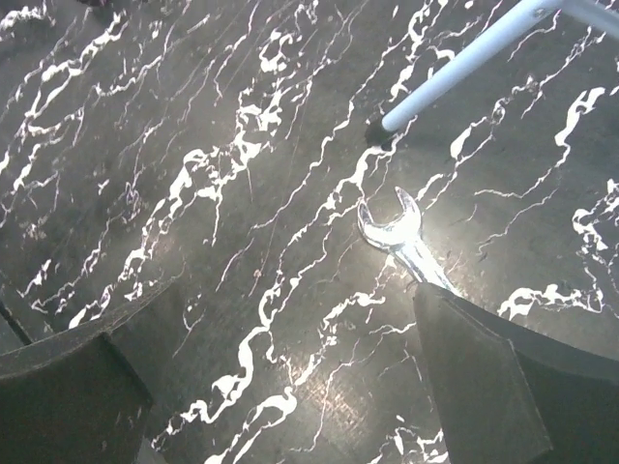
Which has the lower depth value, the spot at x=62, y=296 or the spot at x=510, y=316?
The spot at x=510, y=316.
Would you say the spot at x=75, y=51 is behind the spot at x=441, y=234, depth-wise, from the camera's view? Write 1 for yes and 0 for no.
1
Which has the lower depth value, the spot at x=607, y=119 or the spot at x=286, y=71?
The spot at x=607, y=119.
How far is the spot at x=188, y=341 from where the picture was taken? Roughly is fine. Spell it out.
Thirty-five centimetres.
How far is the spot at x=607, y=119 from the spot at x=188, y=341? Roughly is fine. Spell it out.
Thirty-six centimetres.
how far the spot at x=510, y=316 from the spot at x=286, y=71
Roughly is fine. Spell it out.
Twenty-seven centimetres.
